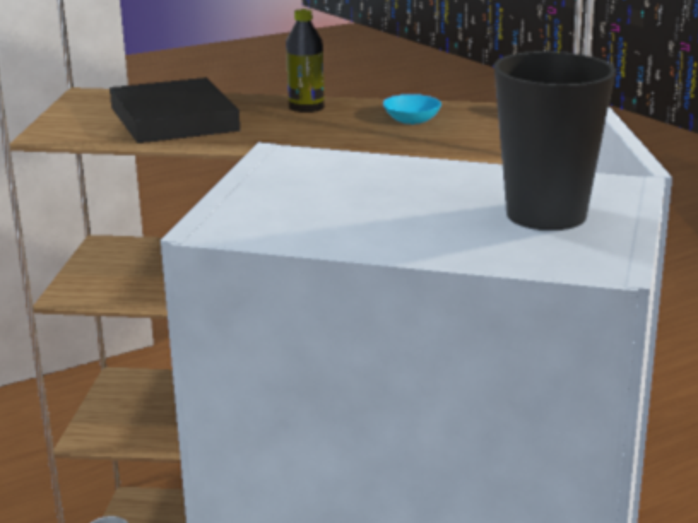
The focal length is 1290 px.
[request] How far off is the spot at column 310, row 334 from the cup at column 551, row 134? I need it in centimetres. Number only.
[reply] 21.3
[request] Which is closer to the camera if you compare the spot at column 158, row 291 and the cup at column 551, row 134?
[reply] cup at column 551, row 134
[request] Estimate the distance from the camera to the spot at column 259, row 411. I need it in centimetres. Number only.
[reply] 92.8
